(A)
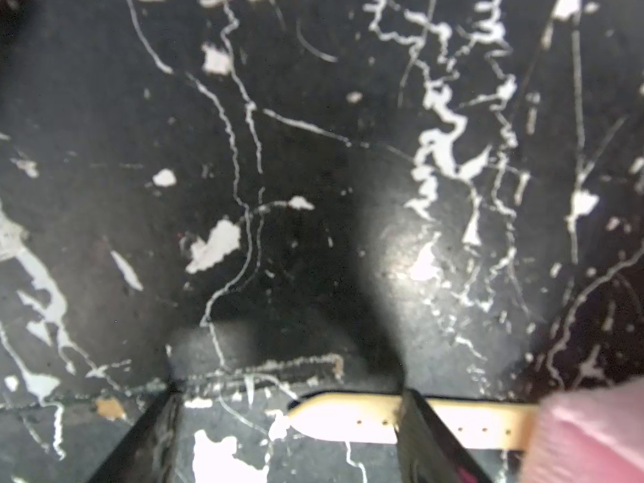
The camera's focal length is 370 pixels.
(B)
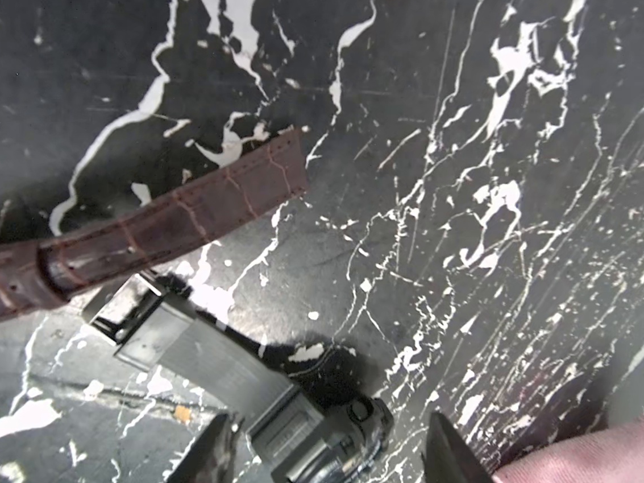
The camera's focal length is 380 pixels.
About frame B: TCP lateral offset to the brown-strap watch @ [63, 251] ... 7cm to the left
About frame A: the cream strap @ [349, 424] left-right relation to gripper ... right
